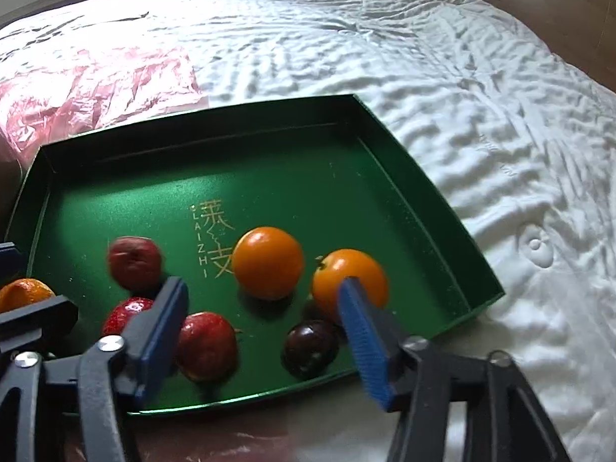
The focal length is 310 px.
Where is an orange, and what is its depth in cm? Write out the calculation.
Location: (267, 258)
Edge pixels: (234, 247), (299, 278)
Span in pixels = sqrt((299 - 234)^2 + (278 - 247)^2) = 72 px
Physical span ≈ 3.8 cm
Distance from the camera = focal length * physical span / span in pixels = 310 * 3.8 / 72 = 16.4 cm
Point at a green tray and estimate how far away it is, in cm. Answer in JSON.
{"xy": [312, 167], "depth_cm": 25.0}
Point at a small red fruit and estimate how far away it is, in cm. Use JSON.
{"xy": [206, 347], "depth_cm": 12.7}
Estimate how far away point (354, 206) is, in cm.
22.2
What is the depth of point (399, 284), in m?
0.178
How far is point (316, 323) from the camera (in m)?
0.143
